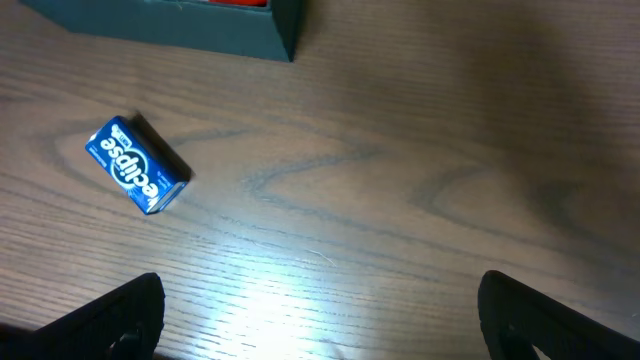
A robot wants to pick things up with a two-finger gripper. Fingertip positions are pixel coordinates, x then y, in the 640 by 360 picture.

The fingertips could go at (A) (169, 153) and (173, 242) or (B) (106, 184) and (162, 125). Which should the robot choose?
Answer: B

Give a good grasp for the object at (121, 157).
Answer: [[119, 189], [168, 141]]

